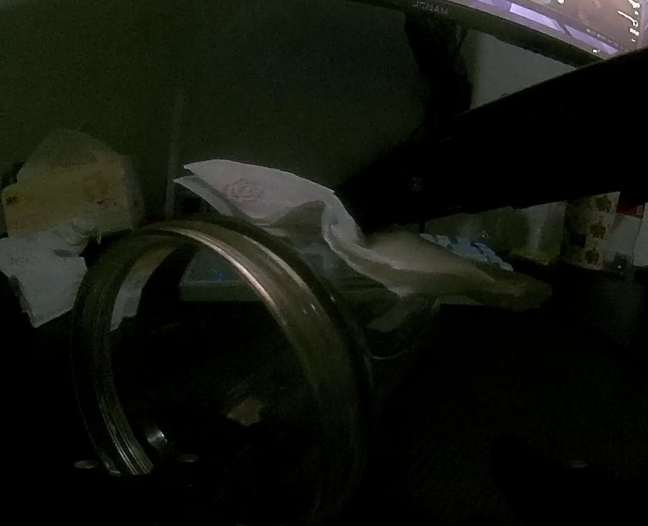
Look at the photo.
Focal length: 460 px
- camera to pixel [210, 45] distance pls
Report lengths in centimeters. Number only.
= 64.0
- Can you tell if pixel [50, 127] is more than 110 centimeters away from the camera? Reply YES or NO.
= NO
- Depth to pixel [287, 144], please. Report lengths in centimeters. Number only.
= 68.5
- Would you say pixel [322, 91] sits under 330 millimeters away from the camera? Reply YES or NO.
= NO
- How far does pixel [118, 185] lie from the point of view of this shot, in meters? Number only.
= 0.493
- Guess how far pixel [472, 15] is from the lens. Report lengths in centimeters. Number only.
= 40.8
